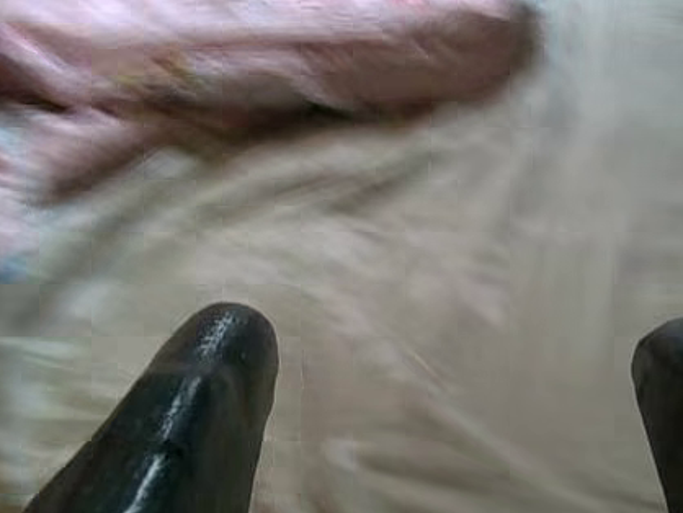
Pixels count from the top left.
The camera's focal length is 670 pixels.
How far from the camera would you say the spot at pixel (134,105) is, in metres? About 0.575 metres
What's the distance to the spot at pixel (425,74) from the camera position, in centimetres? About 61.9 centimetres
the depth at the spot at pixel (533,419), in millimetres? About 346 millimetres
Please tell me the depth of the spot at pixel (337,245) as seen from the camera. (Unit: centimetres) About 48.0 centimetres
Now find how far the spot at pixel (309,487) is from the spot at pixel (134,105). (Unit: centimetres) About 37.9 centimetres
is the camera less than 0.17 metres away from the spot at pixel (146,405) Yes
